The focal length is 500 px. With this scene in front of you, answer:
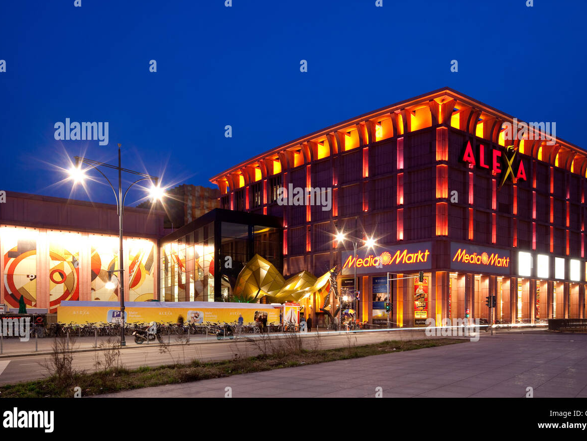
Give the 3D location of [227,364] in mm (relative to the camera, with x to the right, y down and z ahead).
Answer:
(-2195, 4800, 16661)

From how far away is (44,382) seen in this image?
13.1m

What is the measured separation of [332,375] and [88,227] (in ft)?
211

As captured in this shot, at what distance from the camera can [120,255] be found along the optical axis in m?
30.5

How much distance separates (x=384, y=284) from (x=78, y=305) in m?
34.5

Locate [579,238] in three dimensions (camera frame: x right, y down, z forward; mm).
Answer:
(45074, 2848, 77282)

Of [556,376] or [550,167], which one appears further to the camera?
[550,167]

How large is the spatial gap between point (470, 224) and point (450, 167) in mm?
7316

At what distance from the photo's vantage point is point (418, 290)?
192 ft

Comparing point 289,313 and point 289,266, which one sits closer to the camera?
point 289,313

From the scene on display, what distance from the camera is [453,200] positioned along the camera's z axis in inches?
2226

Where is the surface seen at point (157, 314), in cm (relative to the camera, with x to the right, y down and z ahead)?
(-1088, 754, 4015)

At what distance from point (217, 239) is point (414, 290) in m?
24.7

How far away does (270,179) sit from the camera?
79723 millimetres

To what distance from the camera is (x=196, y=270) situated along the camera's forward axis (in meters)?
67.9

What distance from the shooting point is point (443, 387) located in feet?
39.0

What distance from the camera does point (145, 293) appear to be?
7727 cm

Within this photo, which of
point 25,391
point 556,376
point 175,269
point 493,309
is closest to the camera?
point 25,391

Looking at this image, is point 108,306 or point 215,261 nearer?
point 108,306

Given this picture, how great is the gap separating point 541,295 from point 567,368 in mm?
61043

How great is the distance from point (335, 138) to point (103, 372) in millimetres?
57827

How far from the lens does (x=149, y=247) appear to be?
78.0 metres

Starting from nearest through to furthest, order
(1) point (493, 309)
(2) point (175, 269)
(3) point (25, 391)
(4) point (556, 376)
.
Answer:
(3) point (25, 391), (4) point (556, 376), (1) point (493, 309), (2) point (175, 269)
